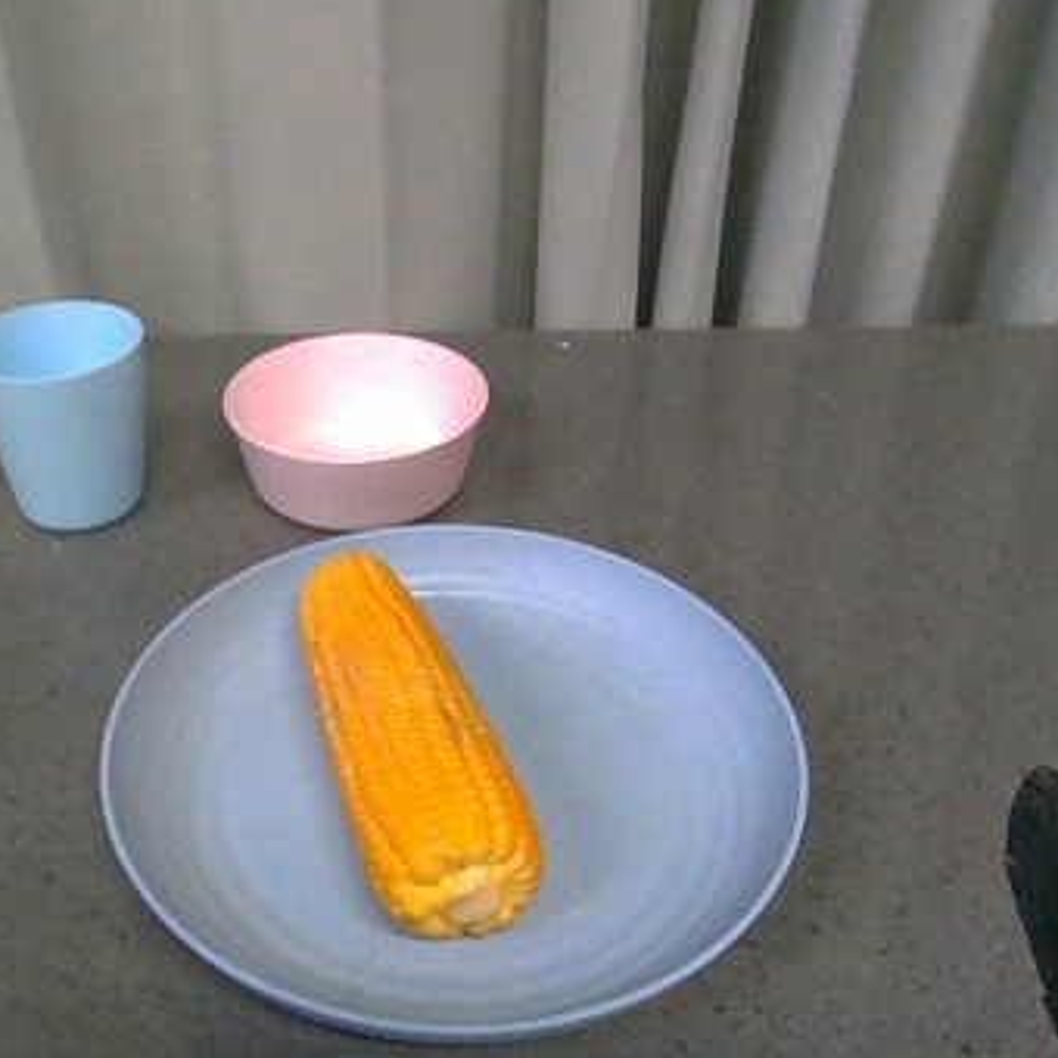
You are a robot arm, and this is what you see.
**would the corn at (440, 813) be more than 0.02 m across**
yep

